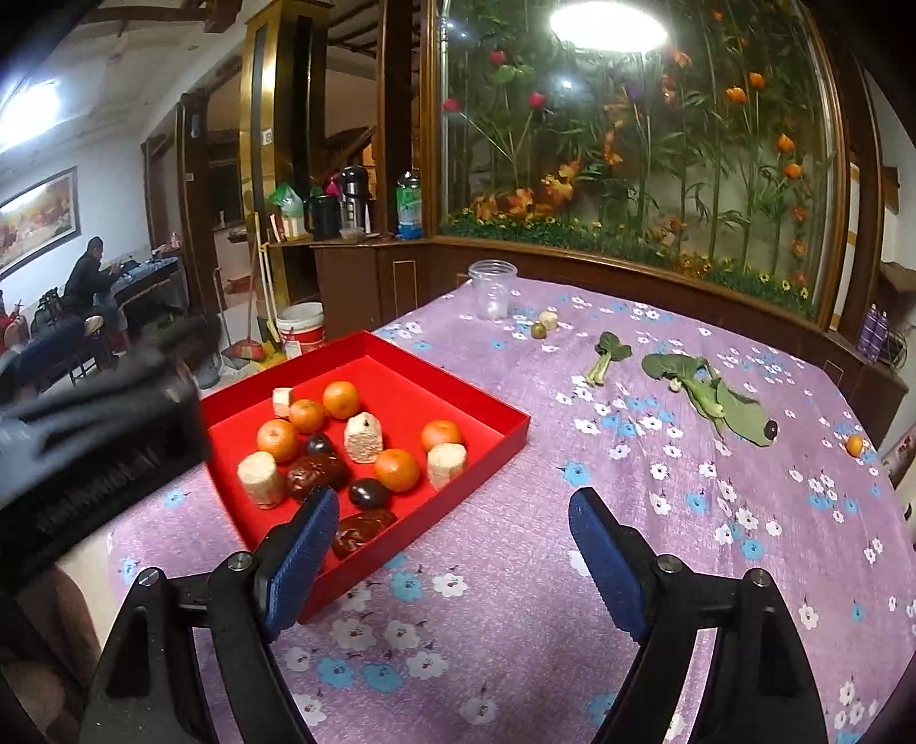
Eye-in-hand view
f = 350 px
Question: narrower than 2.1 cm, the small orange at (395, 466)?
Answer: no

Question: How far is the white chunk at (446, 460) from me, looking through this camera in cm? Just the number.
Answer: 24.9

